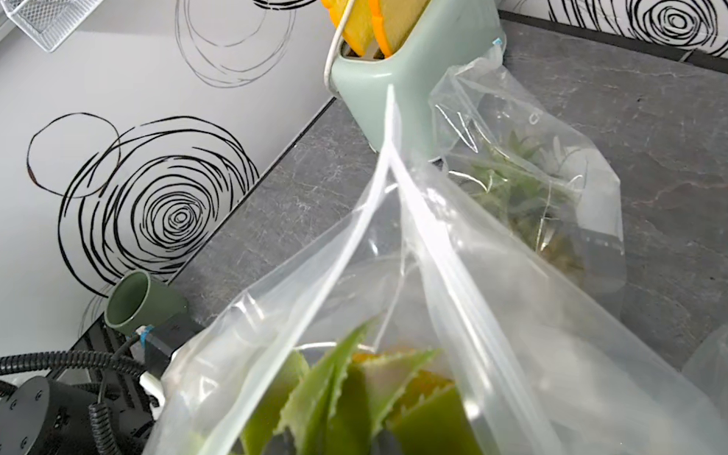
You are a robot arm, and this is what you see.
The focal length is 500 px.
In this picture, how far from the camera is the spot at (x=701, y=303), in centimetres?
around 44.8 cm

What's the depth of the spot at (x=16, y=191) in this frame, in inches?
around 24.6 in

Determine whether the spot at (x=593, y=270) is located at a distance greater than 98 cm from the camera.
no

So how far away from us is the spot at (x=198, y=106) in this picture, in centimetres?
around 72.7 cm

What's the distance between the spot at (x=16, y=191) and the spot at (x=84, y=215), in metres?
around 0.093 m

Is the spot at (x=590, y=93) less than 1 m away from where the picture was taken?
yes

